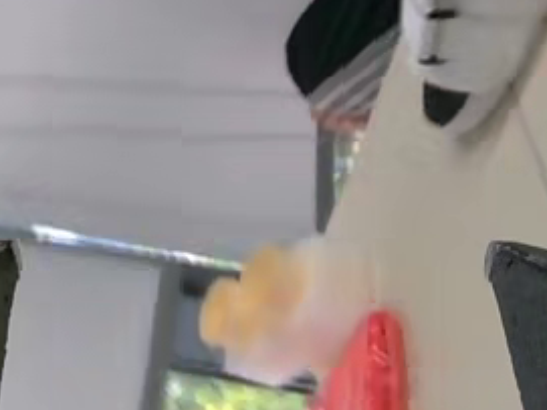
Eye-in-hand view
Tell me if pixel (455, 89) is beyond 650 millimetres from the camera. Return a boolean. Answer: false
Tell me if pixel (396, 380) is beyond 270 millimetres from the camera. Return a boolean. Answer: true
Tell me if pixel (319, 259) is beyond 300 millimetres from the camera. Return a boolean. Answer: true
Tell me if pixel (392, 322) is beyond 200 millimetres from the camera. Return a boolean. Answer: true
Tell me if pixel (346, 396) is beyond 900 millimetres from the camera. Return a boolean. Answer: false
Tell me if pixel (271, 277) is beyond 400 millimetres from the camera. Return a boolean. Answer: true
